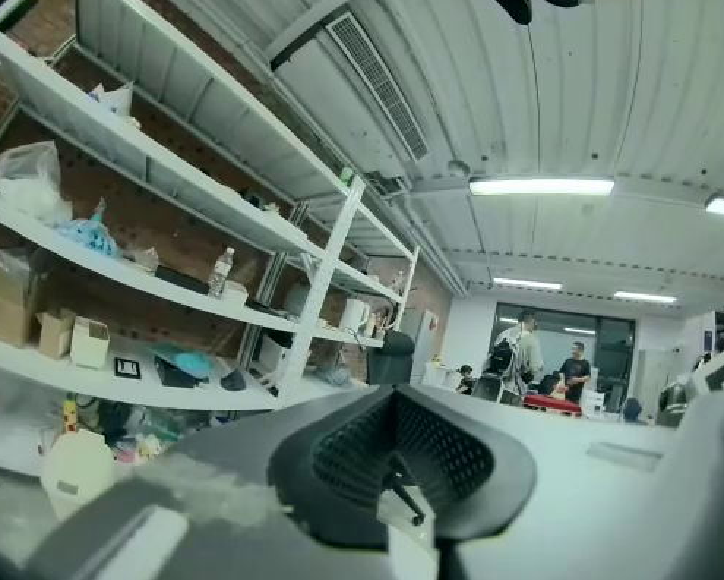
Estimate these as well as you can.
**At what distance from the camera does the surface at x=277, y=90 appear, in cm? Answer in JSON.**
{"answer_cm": 122}

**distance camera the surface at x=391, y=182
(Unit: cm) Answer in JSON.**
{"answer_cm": 215}

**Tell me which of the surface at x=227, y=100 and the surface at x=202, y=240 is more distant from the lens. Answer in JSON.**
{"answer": "surface at x=202, y=240"}

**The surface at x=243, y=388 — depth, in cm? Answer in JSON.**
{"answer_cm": 103}

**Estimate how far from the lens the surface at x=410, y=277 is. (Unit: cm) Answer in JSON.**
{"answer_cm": 197}

